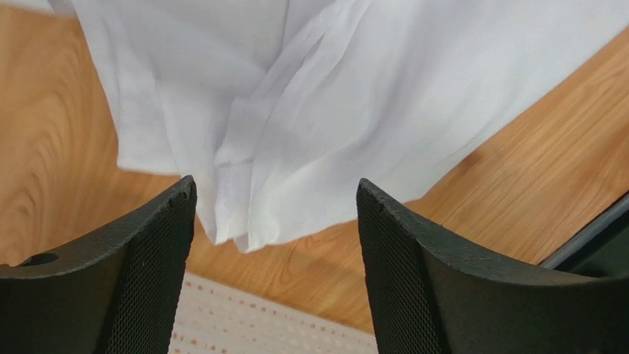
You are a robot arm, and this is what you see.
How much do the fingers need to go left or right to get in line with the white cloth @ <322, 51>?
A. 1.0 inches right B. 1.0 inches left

A. 1.0 inches right

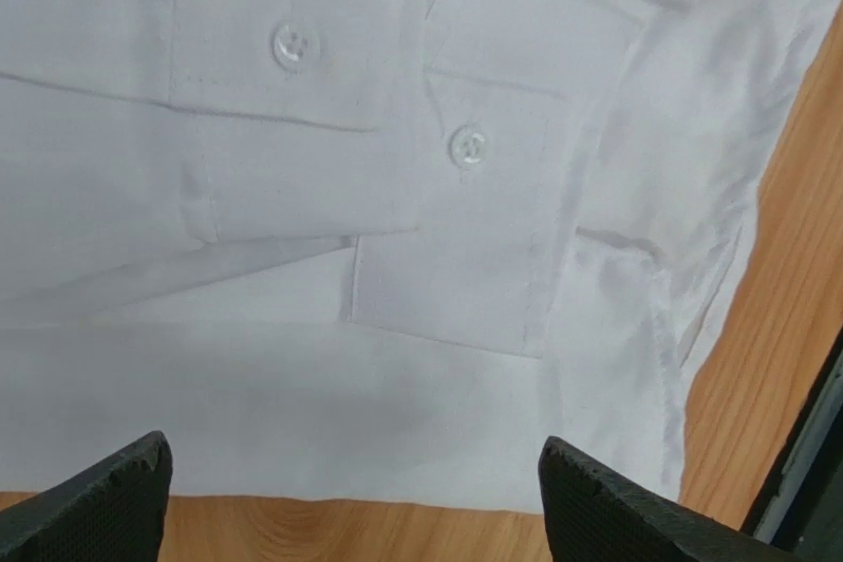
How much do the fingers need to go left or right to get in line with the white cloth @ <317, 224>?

0.4 inches left

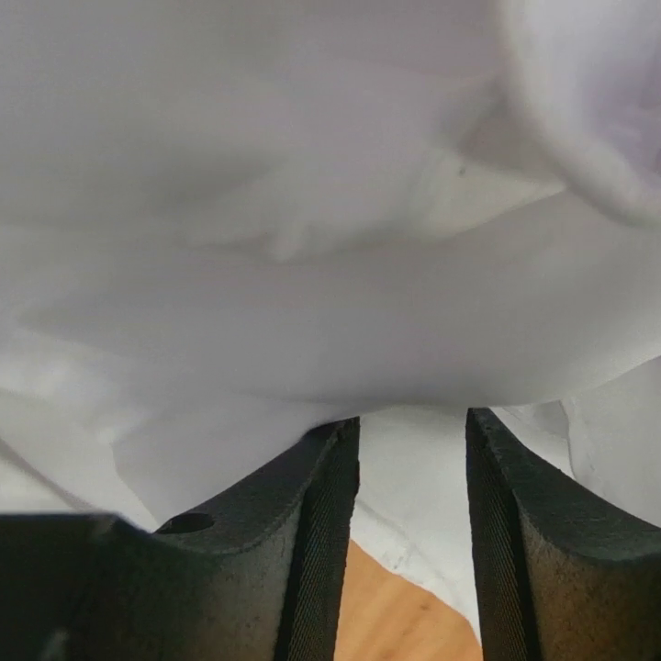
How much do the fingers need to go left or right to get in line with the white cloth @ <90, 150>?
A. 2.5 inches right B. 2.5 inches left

B. 2.5 inches left

